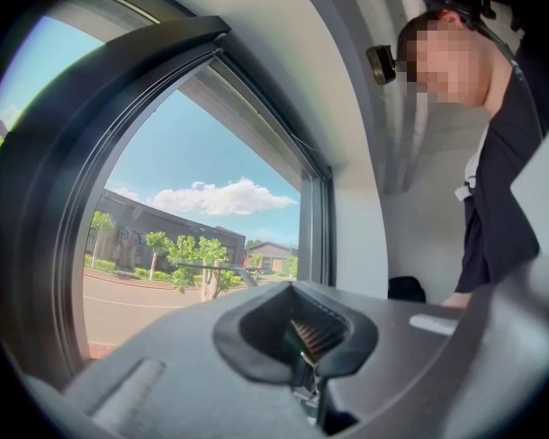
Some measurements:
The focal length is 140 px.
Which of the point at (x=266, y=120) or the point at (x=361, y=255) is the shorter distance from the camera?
point at (x=266, y=120)

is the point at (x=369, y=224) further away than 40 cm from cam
Yes.

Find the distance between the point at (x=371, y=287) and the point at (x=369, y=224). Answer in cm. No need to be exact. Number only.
30

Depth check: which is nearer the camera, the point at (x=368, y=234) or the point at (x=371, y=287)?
point at (x=371, y=287)

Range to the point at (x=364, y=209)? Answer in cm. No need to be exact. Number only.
61

